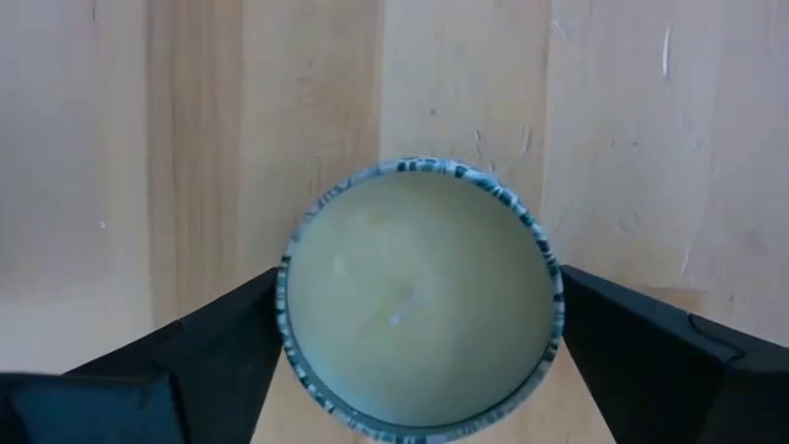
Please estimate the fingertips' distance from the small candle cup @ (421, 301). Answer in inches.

0.6

